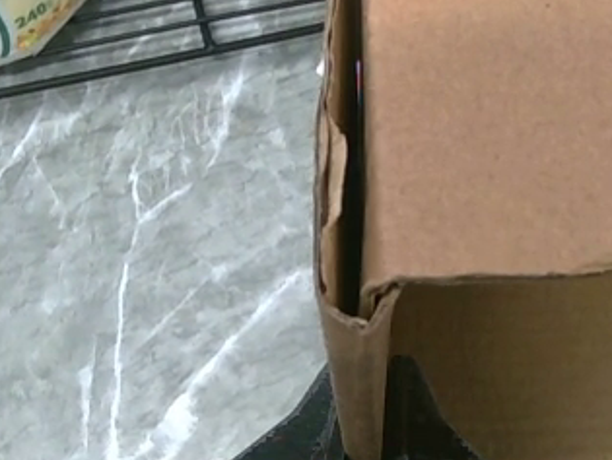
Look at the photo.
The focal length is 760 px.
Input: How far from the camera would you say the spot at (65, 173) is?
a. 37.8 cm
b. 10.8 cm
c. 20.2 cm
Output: a. 37.8 cm
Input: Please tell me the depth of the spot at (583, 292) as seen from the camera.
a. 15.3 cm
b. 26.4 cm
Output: a. 15.3 cm
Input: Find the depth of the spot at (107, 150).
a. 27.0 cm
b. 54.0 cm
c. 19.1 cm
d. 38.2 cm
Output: d. 38.2 cm
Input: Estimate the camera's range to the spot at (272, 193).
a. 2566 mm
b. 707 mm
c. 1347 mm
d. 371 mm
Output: d. 371 mm
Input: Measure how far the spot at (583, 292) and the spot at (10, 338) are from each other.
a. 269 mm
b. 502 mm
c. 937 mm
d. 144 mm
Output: a. 269 mm
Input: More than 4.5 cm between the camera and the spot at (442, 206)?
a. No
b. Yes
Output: b. Yes
